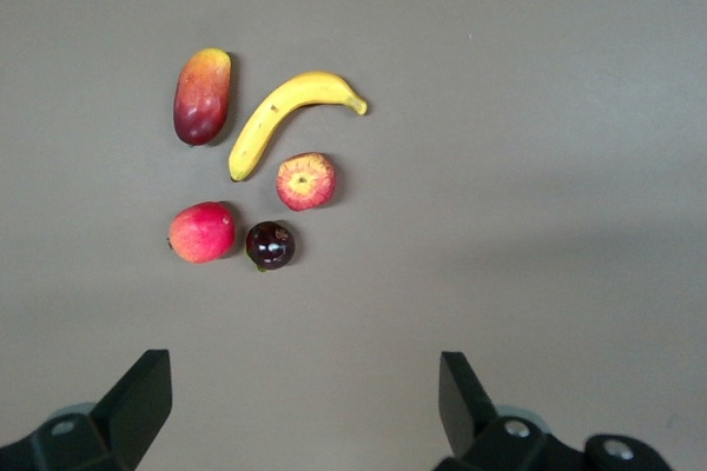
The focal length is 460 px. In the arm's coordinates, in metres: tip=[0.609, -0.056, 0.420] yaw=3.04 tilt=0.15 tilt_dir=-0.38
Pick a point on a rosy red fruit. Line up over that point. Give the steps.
Rosy red fruit: pixel (203, 232)
Going straight down, the gripper lands at: (373, 235)
Gap right in the image ≈ -0.199 m
Gap up in the image ≈ 0.012 m
Image right, in the arm's axes = (cos(yaw), sin(yaw)) = (cos(3.04), sin(3.04)) = (-0.995, 0.101)
Image up, in the arm's axes = (-sin(yaw), cos(yaw)) = (-0.101, -0.995)
Move = gap right × image right + gap up × image up = -0.199 × (-0.995, 0.101) + 0.012 × (-0.101, -0.995) = (0.197, -0.032) m
New position = tip + move = (0.609, -0.056) + (0.197, -0.032) = (0.806, -0.088) m
Length of the move = √(0.197² + (-0.032)²) = 0.200 m
Lined up before the move (within 0.02 m)? 0.200 ≥ 0.02, so no
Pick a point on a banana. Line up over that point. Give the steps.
Banana: pixel (315, 86)
Going straight down, the gripper lands at: (373, 235)
Gap right in the image ≈ -0.063 m
Gap up in the image ≈ 0.183 m
Image right, in the arm's axes = (cos(yaw), sin(yaw)) = (cos(3.04), sin(3.04)) = (-0.995, 0.101)
Image up, in the arm's axes = (-sin(yaw), cos(yaw)) = (-0.101, -0.995)
Move = gap right × image right + gap up × image up = -0.063 × (-0.995, 0.101) + 0.183 × (-0.101, -0.995) = (0.044, -0.188) m
New position = tip + move = (0.609, -0.056) + (0.044, -0.188) = (0.653, -0.244) m
Length of the move = √(0.044² + (-0.188)²) = 0.193 m
Lined up before the move (within 0.02 m)? 0.193 ≥ 0.02, so no
